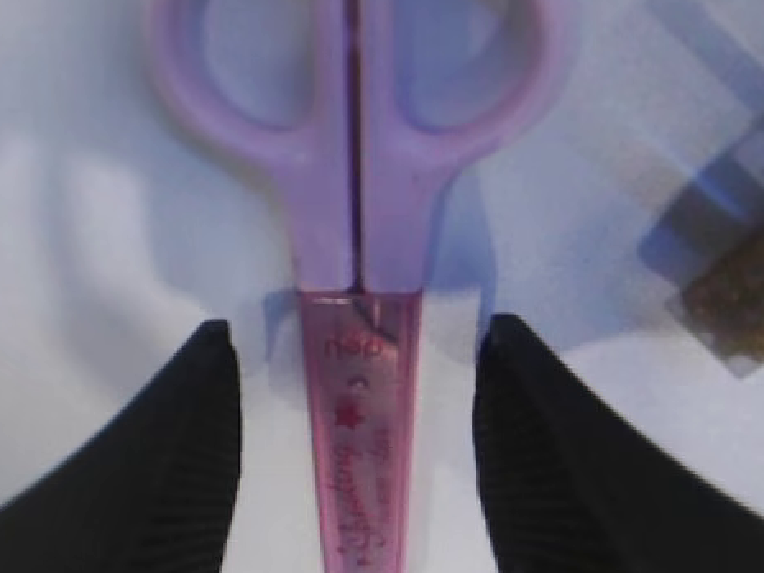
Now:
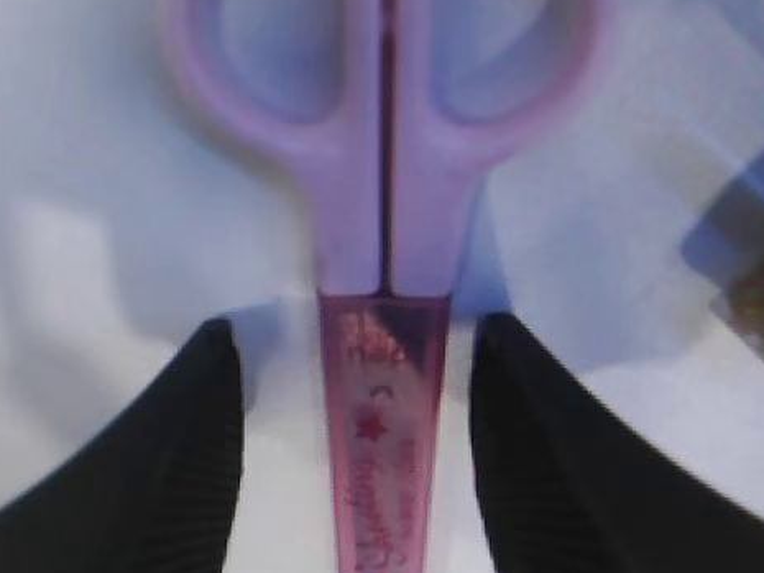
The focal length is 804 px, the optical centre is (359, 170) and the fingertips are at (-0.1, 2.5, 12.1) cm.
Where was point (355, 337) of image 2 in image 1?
[331, 331]
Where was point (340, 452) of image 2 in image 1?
[321, 438]
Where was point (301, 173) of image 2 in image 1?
[277, 177]
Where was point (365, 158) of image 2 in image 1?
[335, 164]
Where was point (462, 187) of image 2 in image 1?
[426, 192]
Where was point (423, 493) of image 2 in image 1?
[399, 479]
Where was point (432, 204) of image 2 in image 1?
[399, 206]
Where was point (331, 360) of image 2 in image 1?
[310, 353]
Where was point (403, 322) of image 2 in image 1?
[375, 317]
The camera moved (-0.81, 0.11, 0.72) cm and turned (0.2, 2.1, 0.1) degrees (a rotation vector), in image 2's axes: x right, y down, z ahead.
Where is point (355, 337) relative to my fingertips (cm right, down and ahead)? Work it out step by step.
In image 1: (331, 331)
Lens distortion: small
With the camera's turn undone = (331, 331) rotated by (-0.2, -2.1, -0.1) degrees = (302, 334)
Disparity in x = 302 - 355 = -53 px
Pixels from centre = 302 - 359 = -57 px
Depth = (focal length × move right - pixels from centre × move ahead) / disparity = (804 × (-0.81) - (-57) × 0.72) / (-53) = (-651.24 - (-41.04)) / (-53) = -610.2 / (-53) = 11.5 cm
Right of the camera = (x - centre x) × depth / focal length = (355 - 359) × 11.5 / 804 = -0.1 cm
Down from the camera = (y - centre y) × depth / focal length = (337 - 170) × 11.5 / 804 = 2.4 cm
From the fingertips = (right, down, depth) - fingertips = (-0.1, 2.4, 11.5) - (-0.1, 2.5, 12.1) = (0.0, -0.1, -0.6) cm
Is that point where the fingertips would close? yes
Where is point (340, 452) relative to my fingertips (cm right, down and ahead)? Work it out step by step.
In image 1: (321, 438)
Lens distortion: small
With the camera's turn undone = (321, 438) rotated by (-0.2, -2.1, -0.1) degrees = (292, 442)
Disparity in x = 292 - 340 = -48 px
Pixels from centre = 292 - 359 = -67 px
Depth = (focal length × move right - pixels from centre × move ahead) / disparity = (804 × (-0.81) - (-67) × 0.72) / (-48) = (-651.24 - (-48.24)) / (-48) = -603 / (-48) = 12.6 cm
Right of the camera = (x - centre x) × depth / focal length = (340 - 359) × 12.6 / 804 = -0.3 cm
Down from the camera = (y - centre y) × depth / focal length = (452 - 170) × 12.6 / 804 = 4.4 cm
From the fingertips = (right, down, depth) - fingertips = (-0.3, 4.4, 12.6) - (-0.1, 2.5, 12.1) = (-0.2, 1.9, 0.5) cm
Is that point where the fingertips would close? no
